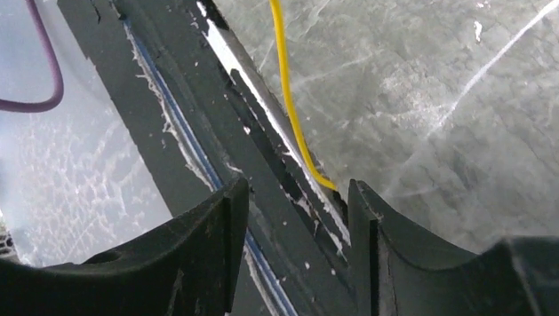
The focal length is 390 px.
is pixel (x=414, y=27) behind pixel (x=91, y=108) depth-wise no
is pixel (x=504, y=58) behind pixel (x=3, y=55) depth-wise no
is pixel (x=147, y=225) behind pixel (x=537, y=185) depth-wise yes
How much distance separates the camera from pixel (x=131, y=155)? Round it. approximately 29 centimetres
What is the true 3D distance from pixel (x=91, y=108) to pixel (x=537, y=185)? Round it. approximately 32 centimetres
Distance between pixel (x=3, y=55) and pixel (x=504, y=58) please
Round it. approximately 51 centimetres
